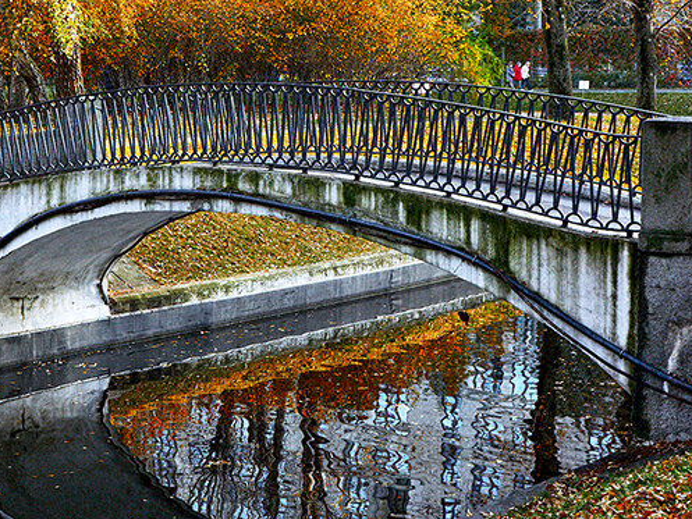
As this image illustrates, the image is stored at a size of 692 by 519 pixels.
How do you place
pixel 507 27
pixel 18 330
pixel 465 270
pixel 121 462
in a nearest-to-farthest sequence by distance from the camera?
pixel 465 270 → pixel 121 462 → pixel 18 330 → pixel 507 27

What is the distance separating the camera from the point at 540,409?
49.5 feet

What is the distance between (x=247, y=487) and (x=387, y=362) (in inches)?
210

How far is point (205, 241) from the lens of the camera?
2078 cm

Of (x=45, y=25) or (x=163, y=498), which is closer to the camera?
(x=163, y=498)

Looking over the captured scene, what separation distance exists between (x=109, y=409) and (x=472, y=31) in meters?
22.5

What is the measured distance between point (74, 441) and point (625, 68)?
35.4m

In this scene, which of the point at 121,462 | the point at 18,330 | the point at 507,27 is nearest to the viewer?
the point at 121,462

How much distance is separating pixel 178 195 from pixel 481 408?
15.4ft

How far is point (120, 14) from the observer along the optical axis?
21734 millimetres

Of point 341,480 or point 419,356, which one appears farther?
point 419,356

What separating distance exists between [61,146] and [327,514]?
248 inches

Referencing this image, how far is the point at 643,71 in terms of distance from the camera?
21896 mm

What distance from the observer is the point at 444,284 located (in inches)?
904

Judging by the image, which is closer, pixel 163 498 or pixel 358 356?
pixel 163 498

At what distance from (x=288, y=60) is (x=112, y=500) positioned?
49.7 feet

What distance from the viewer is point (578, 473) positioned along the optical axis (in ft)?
34.8

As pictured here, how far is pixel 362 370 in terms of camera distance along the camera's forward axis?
16.9 metres

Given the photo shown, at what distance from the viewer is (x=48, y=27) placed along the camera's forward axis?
18.5 m

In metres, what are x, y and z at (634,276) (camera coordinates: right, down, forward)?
(2.38, 0.12, 10.19)

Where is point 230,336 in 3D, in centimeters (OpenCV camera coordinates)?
(-186, 122, 1855)

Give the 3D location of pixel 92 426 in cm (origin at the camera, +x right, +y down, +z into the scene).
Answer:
(-316, 209, 1436)

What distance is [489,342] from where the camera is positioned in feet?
61.5
